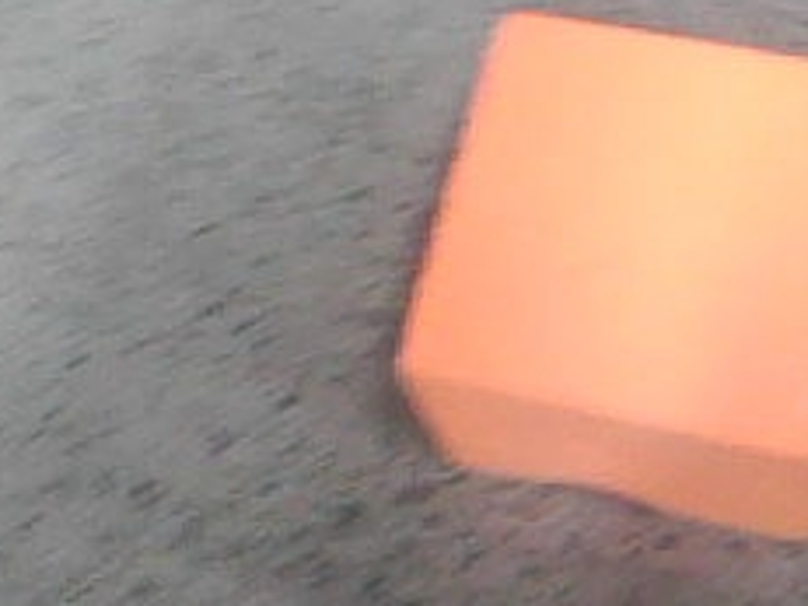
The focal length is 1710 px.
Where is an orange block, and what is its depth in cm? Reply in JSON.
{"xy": [655, 225], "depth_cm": 25.3}
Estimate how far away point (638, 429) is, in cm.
24.4
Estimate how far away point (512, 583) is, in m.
0.295
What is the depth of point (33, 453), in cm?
32.0
